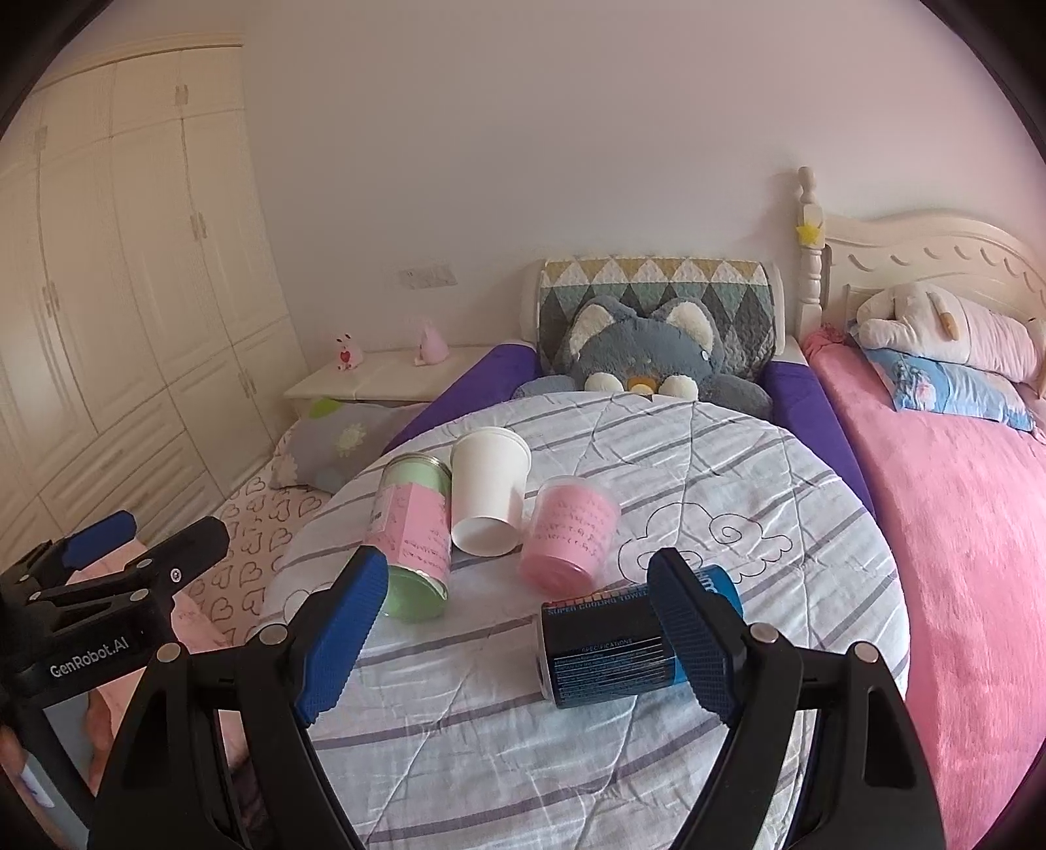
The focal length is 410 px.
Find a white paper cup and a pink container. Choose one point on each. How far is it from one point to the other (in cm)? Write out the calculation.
White paper cup: pixel (488, 491), depth ≈ 30.7 cm
Pink container: pixel (569, 533), depth ≈ 25.7 cm
Difference in the image plane ≈ 6.1 cm
Depth difference = 30.7 − 25.7 = 5.0 cm
Straight-line distance = √(difference in the image plane² + depth difference²) = √(6.1² + 5.0²) = 7.9 cm
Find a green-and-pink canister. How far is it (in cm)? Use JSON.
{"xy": [412, 537], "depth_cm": 26.6}
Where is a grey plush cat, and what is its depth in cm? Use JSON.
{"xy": [648, 354], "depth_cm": 88.8}
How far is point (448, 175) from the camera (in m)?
1.14
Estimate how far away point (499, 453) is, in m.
0.34
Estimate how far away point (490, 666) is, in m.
0.23
